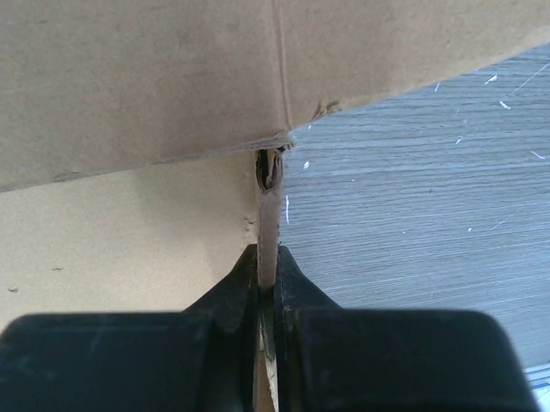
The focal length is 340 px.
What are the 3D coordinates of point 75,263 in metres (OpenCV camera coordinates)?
(-0.086, 0.024, 0.148)

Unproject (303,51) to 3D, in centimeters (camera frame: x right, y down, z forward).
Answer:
(1.2, -5.5, 11.6)

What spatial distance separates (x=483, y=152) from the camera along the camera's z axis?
6.63 inches

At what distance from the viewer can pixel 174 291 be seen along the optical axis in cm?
17.3

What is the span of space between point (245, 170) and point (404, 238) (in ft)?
0.358

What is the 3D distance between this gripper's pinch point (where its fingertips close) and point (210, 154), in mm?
48

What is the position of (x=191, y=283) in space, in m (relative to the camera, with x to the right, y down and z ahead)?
(-0.040, 0.038, 0.172)

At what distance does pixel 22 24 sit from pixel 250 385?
0.113m

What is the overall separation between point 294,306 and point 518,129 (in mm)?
157

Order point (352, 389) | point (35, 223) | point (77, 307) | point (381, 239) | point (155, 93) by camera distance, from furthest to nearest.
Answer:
1. point (381, 239)
2. point (77, 307)
3. point (35, 223)
4. point (155, 93)
5. point (352, 389)

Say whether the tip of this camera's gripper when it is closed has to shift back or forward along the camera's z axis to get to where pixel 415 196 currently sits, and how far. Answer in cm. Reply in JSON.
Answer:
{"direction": "forward", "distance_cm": 2.7}

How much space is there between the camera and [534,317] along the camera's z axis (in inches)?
12.38

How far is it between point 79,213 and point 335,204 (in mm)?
113

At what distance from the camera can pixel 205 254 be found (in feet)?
0.533

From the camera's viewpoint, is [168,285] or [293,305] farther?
[168,285]

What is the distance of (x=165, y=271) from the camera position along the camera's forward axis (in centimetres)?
16.3

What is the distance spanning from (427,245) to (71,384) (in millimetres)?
208

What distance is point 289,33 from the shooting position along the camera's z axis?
0.368 feet

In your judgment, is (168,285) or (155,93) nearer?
(155,93)

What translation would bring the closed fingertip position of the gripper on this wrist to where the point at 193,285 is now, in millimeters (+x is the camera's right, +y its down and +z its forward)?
(-37, 21, 24)

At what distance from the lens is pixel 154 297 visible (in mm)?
172

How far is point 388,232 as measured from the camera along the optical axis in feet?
0.619

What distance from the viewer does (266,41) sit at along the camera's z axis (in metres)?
0.112

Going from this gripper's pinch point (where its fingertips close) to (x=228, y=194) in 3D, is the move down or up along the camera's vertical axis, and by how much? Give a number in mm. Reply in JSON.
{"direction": "up", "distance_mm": 24}

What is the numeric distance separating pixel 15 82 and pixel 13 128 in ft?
0.049

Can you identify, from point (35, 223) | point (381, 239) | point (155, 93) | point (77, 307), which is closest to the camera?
point (155, 93)

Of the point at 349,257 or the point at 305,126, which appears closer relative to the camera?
the point at 305,126
